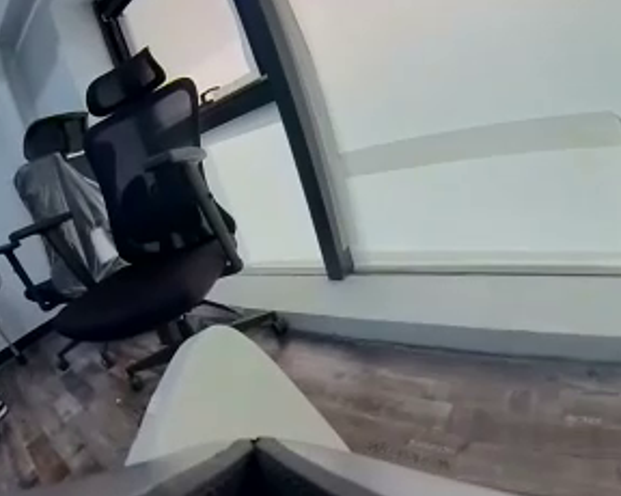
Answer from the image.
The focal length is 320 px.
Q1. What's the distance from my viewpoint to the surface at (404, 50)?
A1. 97.4 centimeters

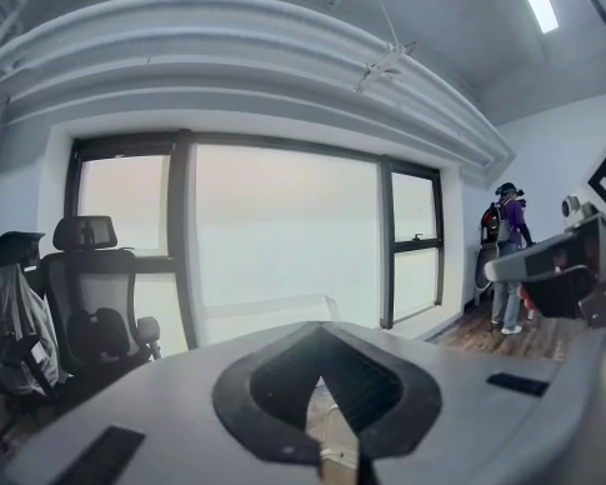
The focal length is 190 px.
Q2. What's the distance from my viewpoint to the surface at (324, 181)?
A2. 149.0 centimeters

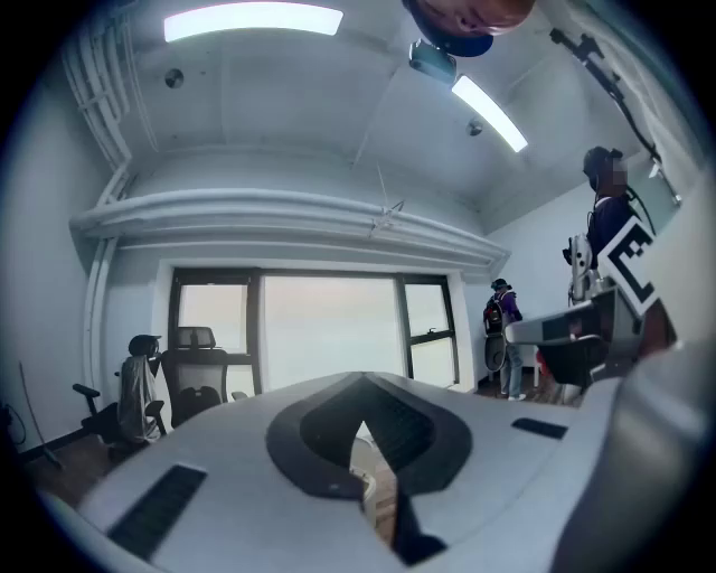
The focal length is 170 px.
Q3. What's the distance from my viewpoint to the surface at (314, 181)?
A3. 165.7 centimeters

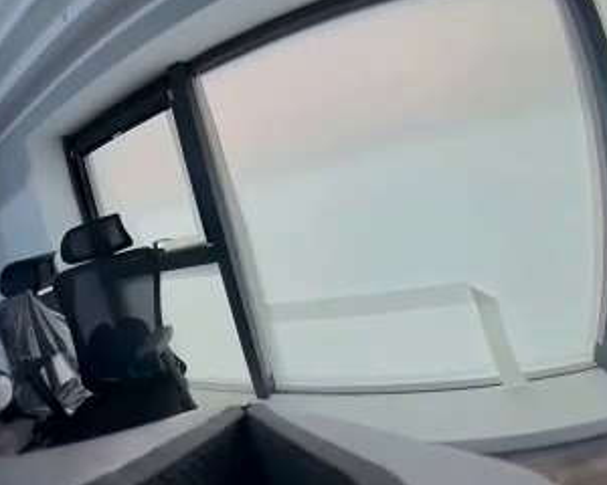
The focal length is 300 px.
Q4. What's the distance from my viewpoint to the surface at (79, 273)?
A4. 111.9 centimeters

